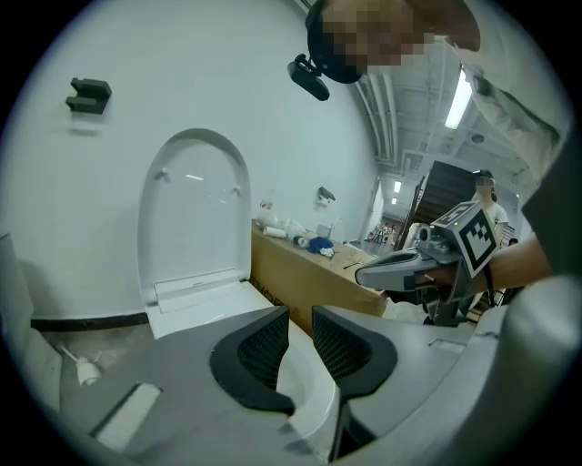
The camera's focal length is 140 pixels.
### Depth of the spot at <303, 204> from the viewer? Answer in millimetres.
That's 1203 mm.

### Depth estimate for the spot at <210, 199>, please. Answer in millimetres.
Approximately 407 mm.

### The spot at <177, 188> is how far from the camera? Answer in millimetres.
About 314 mm.

